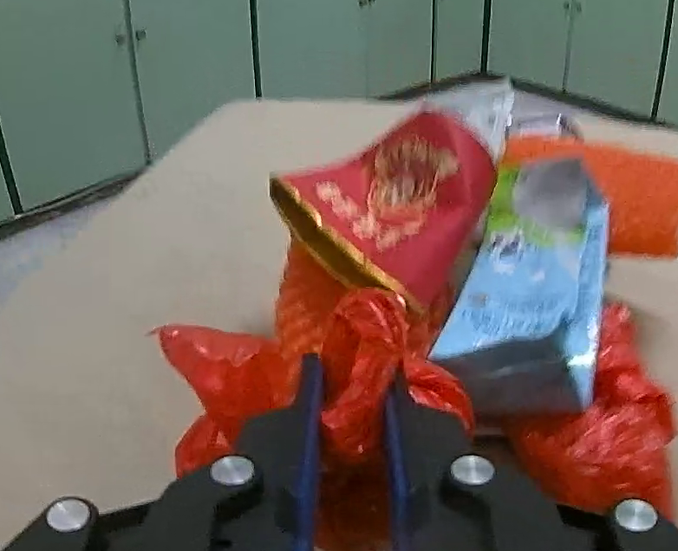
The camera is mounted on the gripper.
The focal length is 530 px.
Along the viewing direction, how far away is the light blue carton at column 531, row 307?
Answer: 0.191 meters
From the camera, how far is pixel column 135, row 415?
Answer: 0.228 meters
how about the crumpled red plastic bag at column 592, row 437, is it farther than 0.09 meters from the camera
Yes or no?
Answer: yes
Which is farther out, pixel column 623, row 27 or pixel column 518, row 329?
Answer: pixel column 623, row 27
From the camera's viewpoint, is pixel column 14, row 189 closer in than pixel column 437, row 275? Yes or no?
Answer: no
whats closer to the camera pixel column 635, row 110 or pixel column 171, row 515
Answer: pixel column 171, row 515
